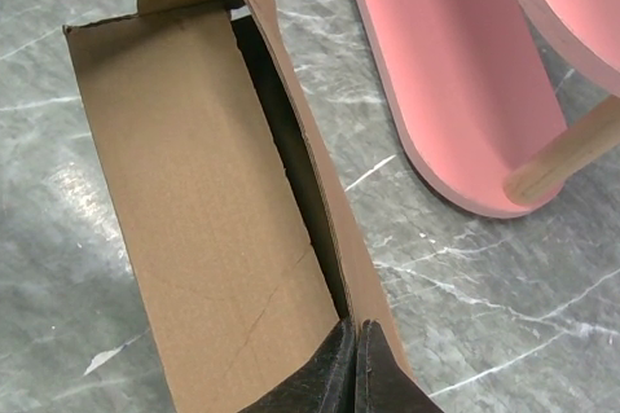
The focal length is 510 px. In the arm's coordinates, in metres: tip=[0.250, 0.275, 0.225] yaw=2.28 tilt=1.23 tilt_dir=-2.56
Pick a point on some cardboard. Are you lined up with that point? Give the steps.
Cardboard: pixel (246, 250)
Where the gripper would land if it went straight down: (261, 397)
Offset right in the image ≈ -0.032 m
Offset up in the image ≈ 0.035 m
Image right, in the arm's axes = (cos(yaw), sin(yaw)) = (cos(2.28), sin(2.28)) = (-0.651, 0.759)
Image up, in the arm's axes = (-sin(yaw), cos(yaw)) = (-0.759, -0.651)
Move = offset right × image right + offset up × image up = -0.032 × (-0.651, 0.759) + 0.035 × (-0.759, -0.651) = (-0.006, -0.047) m
Goal = tip + move = (0.250, 0.275) + (-0.006, -0.047) = (0.244, 0.228) m
Length of the move = √((-0.006)² + (-0.047)²) = 0.047 m
Lined up (within 0.02 m)? 0.047 ≥ 0.02, so no
